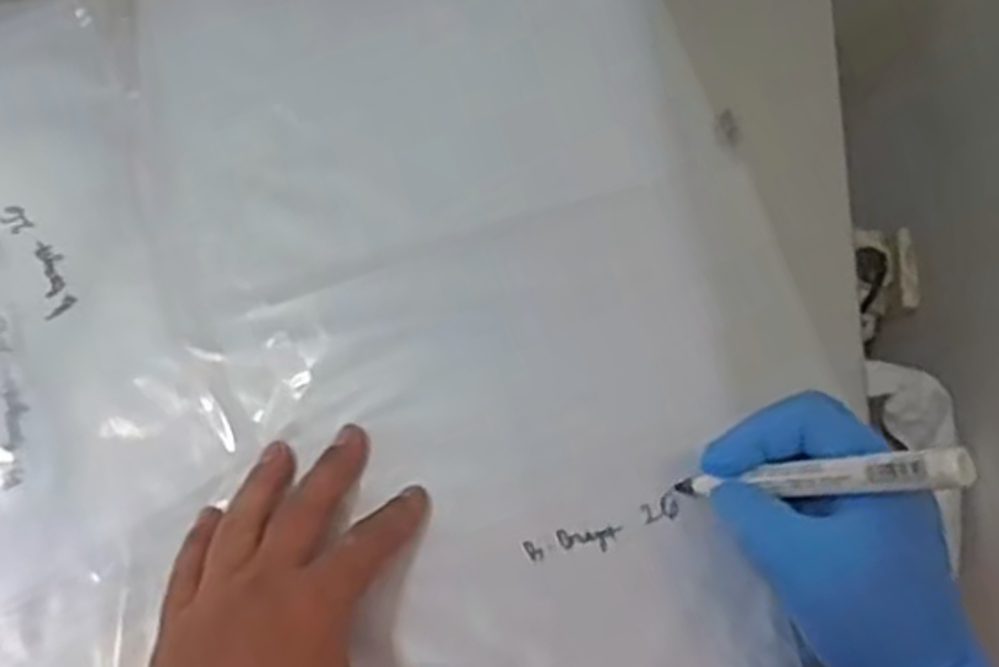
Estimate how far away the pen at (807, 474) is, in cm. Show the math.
Edges: (674, 487), (975, 466)
Real span parallel to the image plane ≈ 12.7 cm
Span in the image = sqrt((975 - 674)^2 + (487 - 466)^2) = 302 px
Focal length ≈ 1090 px
Depth = focal length * real span / span in the image = 1090 * 12.7 / 302 = 45.8 cm
